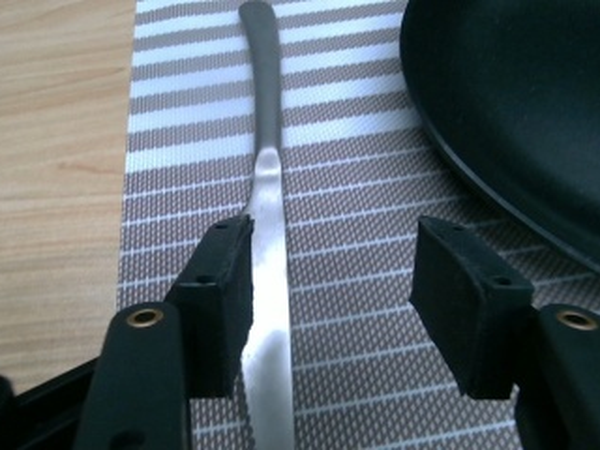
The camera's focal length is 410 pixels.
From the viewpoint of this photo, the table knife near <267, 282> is 5 inches away.
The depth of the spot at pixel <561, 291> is 5 inches.
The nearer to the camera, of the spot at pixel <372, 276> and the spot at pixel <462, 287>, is the spot at pixel <462, 287>.
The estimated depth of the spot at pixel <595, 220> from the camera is 5 inches.
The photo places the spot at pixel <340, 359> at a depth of 5 inches.
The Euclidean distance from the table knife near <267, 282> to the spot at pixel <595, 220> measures 4 inches.
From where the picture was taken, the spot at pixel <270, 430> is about 5 inches away.
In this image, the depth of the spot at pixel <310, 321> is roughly 5 inches.
